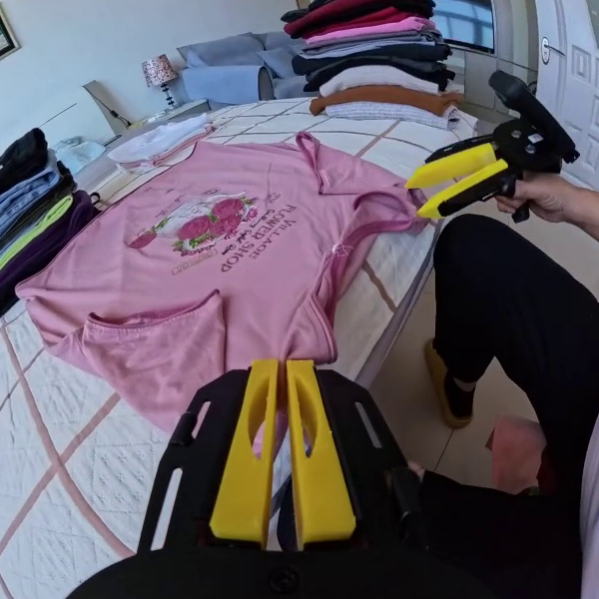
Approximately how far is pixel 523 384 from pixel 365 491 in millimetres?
447

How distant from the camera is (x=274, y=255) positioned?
320 millimetres

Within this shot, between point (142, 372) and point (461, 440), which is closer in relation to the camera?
point (142, 372)

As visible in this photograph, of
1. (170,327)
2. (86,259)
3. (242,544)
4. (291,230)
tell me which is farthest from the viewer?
(86,259)

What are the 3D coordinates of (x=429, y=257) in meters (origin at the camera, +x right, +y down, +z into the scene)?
(0.204, -0.073, 0.423)

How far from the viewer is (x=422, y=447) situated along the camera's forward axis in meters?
0.681

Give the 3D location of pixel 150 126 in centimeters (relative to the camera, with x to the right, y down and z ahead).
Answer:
(-80.0, -104.3, 133.9)

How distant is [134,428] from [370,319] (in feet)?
0.877

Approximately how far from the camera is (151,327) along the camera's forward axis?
0.871 ft

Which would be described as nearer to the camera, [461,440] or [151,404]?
[151,404]

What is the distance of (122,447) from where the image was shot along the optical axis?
19.1cm

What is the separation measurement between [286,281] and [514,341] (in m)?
0.338

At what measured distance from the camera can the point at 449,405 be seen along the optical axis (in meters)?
0.707

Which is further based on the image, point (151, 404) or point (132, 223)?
point (132, 223)

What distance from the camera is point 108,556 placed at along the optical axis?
0.424 feet

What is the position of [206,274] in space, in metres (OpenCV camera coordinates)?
(-0.106, -0.032, 0.316)

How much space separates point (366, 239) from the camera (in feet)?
1.105

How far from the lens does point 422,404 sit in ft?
2.506

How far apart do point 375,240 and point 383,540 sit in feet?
1.085

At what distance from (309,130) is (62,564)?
85.8cm

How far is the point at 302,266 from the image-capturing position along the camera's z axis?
1.004 ft

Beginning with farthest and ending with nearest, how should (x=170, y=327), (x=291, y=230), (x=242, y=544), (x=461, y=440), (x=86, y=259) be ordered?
(x=461, y=440), (x=86, y=259), (x=291, y=230), (x=170, y=327), (x=242, y=544)

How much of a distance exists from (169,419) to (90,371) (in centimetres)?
13.0
